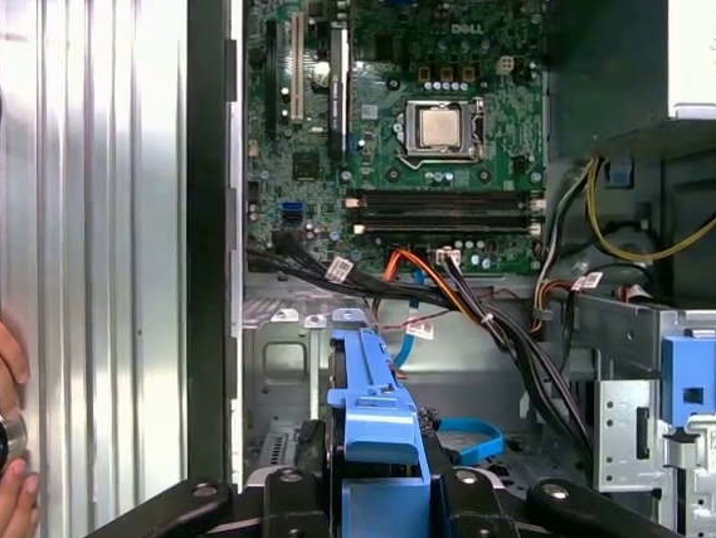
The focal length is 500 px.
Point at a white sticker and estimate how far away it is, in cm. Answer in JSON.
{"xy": [340, 267], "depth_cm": 33.8}
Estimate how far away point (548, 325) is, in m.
0.393
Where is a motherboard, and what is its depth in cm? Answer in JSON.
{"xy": [395, 103], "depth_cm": 40.7}
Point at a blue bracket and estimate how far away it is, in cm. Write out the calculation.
Location: (384, 509)
Edges: (344, 441), (421, 432)
Size in the image = √((421 − 344)² + (441 − 432)²) = 78 px
Real size ≈ 2.0 cm
Depth = focal length × real size ÷ size in the image = 500 × 2.0 ÷ 78 = 12.8 cm
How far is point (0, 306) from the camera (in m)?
0.420
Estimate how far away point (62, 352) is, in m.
0.422
